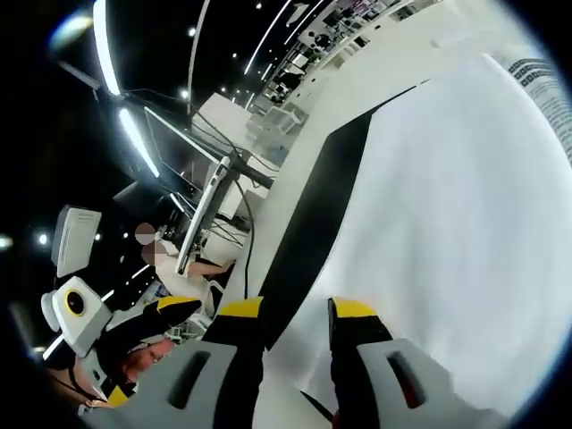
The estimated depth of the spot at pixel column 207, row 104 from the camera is 3.65 m.
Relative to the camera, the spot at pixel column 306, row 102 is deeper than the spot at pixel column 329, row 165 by 2.04 m.
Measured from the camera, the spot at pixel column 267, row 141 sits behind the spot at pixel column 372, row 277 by 3.46 m.
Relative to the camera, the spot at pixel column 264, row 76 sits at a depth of 3.86 m.
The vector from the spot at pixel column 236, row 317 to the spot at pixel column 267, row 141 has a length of 3.87 m.
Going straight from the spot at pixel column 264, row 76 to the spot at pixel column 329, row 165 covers 5.18 m.
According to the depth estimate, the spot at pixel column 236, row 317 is 0.08 m from the camera.
